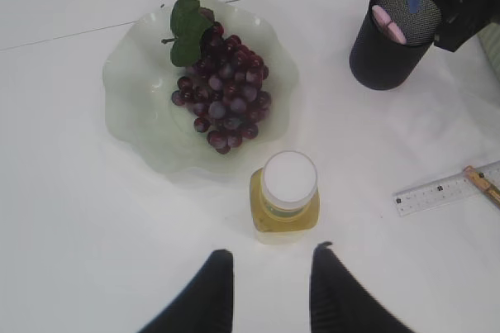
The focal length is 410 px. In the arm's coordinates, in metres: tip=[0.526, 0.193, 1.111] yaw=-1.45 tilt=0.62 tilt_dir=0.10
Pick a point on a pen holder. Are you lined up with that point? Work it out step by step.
Pen holder: pixel (383, 63)
Going straight down, the gripper lands at: (261, 278)
Offset right in the picture: about 0.133 m
Offset up in the picture: about 0.237 m
Picture right, in the arm's axes = (cos(yaw), sin(yaw)) = (cos(-1.45), sin(-1.45)) = (0.121, -0.993)
Picture up, in the arm's axes = (-sin(yaw), cos(yaw)) = (0.993, 0.121)
Move = offset right * picture right + offset up * picture up = 0.133 * (0.121, -0.993) + 0.237 * (0.993, 0.121) = (0.251, -0.103) m
Goal = tip + move = (0.526, 0.193) + (0.251, -0.103) = (0.777, 0.090) m
Length of the move = sqrt(0.251^2 + (-0.103)^2) = 0.271 m
Lined up (within 0.02 m)? 0.271 >= 0.02, so no
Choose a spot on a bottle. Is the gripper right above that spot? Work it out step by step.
Bottle: pixel (283, 187)
Going straight down, the gripper lands at: (261, 278)
Offset right in the picture: about 0.012 m
Offset up in the picture: about 0.061 m
Picture right, in the arm's axes = (cos(yaw), sin(yaw)) = (cos(-1.45), sin(-1.45)) = (0.121, -0.993)
Picture up, in the arm's axes = (-sin(yaw), cos(yaw)) = (0.993, 0.121)
Move = offset right * picture right + offset up * picture up = 0.012 * (0.121, -0.993) + 0.061 * (0.993, 0.121) = (0.062, -0.005) m
Goal = tip + move = (0.526, 0.193) + (0.062, -0.005) = (0.588, 0.188) m
Length of the move = sqrt(0.062^2 + (-0.005)^2) = 0.062 m
Lined up (within 0.02 m)? 0.062 >= 0.02, so no
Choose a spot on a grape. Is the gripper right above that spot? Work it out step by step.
Grape: pixel (201, 123)
Going straight down, the gripper lands at: (261, 278)
Offset right in the picture: about -0.073 m
Offset up in the picture: about 0.173 m
Picture right, in the arm's axes = (cos(yaw), sin(yaw)) = (cos(-1.45), sin(-1.45)) = (0.121, -0.993)
Picture up, in the arm's axes = (-sin(yaw), cos(yaw)) = (0.993, 0.121)
Move = offset right * picture right + offset up * picture up = -0.073 * (0.121, -0.993) + 0.173 * (0.993, 0.121) = (0.163, 0.093) m
Goal = tip + move = (0.526, 0.193) + (0.163, 0.093) = (0.689, 0.286) m
Length of the move = sqrt(0.163^2 + 0.093^2) = 0.188 m
Lined up (within 0.02 m)? 0.188 >= 0.02, so no
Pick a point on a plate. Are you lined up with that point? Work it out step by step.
Plate: pixel (140, 77)
Going straight down, the gripper lands at: (261, 278)
Offset right in the picture: about -0.149 m
Offset up in the picture: about 0.235 m
Picture right, in the arm's axes = (cos(yaw), sin(yaw)) = (cos(-1.45), sin(-1.45)) = (0.121, -0.993)
Picture up, in the arm's axes = (-sin(yaw), cos(yaw)) = (0.993, 0.121)
Move = offset right * picture right + offset up * picture up = -0.149 * (0.121, -0.993) + 0.235 * (0.993, 0.121) = (0.215, 0.176) m
Goal = tip + move = (0.526, 0.193) + (0.215, 0.176) = (0.741, 0.369) m
Length of the move = sqrt(0.215^2 + 0.176^2) = 0.278 m
Lined up (within 0.02 m)? 0.278 >= 0.02, so no
